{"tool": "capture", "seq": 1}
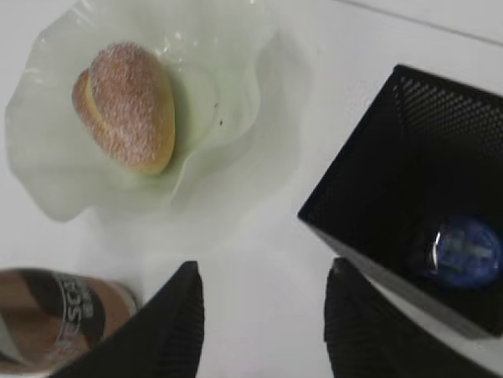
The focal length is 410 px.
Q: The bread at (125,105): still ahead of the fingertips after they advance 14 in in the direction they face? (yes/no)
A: no
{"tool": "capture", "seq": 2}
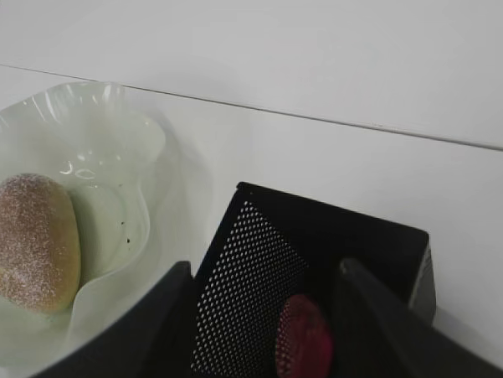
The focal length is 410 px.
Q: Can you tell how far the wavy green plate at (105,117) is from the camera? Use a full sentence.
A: The range from the camera to the wavy green plate at (105,117) is 13.0 in.
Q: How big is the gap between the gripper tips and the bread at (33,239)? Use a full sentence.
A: Right now, the bread at (33,239) is 8.2 in from the gripper tips.
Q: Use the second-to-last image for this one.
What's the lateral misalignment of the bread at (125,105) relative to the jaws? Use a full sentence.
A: The horizontal offset in the image from the tool tip to the bread at (125,105) is 3.4 in left.
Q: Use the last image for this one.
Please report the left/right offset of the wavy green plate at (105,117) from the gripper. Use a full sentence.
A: The horizontal offset in the image from the tool tip to the wavy green plate at (105,117) is 4.7 in left.
